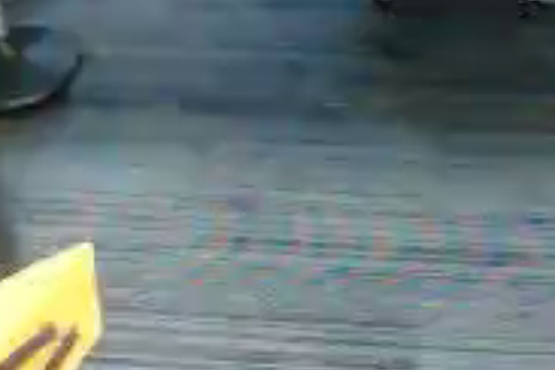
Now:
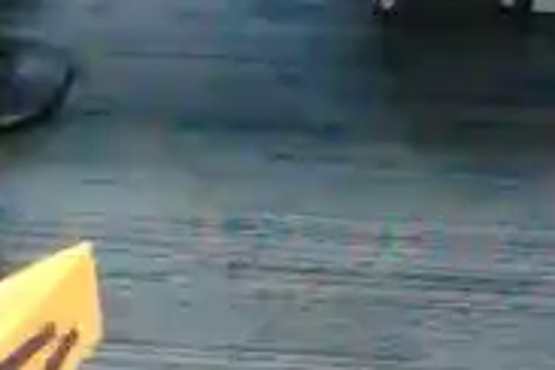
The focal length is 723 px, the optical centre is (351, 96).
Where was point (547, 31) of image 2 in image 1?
[542, 20]
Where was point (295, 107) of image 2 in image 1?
[297, 92]
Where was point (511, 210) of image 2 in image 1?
[506, 188]
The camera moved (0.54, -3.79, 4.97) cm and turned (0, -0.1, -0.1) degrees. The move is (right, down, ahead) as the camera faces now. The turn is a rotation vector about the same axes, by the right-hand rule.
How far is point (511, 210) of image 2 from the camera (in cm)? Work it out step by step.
In image 1: (506, 188)
Lens distortion: small
With the camera's turn undone = (506, 188) rotated by (0, 0.1, 0.1) degrees = (507, 188)
Shift in y = 188 - 210 = -22 px
Pixels from centre = 188 - 96 = 92 px
Depth = (focal length · move down - pixels from centre · move ahead) / shift = (723 · (-3.79) - 92 · 4.97) / (-22) = (-2740.17 - 457.24) / (-22) = -3197.41 / (-22) = 145.3 cm
